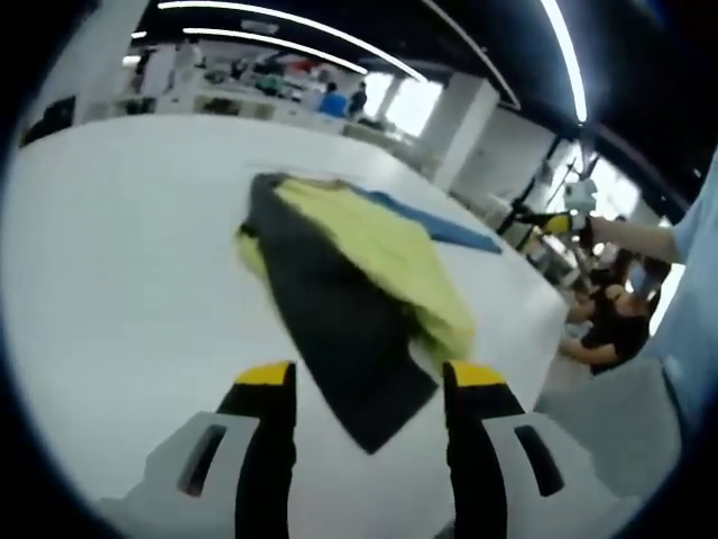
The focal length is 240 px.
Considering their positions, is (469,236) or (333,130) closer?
(469,236)

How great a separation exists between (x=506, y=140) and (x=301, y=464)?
17.081 ft

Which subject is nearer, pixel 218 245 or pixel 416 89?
pixel 218 245

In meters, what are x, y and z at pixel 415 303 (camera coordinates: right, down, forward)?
(0.042, 0.035, 0.206)

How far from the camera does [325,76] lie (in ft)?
13.768

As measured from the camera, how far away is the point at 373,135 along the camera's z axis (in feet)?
8.428

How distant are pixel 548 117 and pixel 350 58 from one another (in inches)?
191.45

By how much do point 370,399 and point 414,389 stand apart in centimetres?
4.2

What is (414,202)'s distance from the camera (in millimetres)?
592

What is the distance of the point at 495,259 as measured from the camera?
1.708 ft

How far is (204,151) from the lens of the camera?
1.227 ft

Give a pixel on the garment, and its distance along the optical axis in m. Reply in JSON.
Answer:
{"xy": [349, 298], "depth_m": 0.217}

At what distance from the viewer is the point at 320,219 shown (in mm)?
306

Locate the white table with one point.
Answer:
(111, 281)

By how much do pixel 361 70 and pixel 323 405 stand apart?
6.985m

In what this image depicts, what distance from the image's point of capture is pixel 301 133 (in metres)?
0.787

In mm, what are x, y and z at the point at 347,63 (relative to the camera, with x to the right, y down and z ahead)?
(-541, -5153, 4516)

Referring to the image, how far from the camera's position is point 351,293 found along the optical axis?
0.220 meters

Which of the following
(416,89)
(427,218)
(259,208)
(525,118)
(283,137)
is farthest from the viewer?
(416,89)
